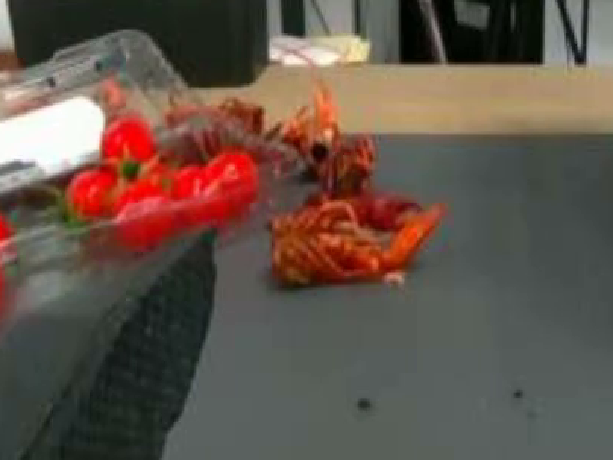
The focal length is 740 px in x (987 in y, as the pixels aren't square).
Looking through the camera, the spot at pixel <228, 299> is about 14.5 in away.
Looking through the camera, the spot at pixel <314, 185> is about 17.7 in away.
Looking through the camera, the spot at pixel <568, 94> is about 25.3 in away.
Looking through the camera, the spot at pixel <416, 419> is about 10.9 in away.
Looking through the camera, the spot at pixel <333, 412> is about 11.2 in away.
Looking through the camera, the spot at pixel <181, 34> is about 29.6 in away.
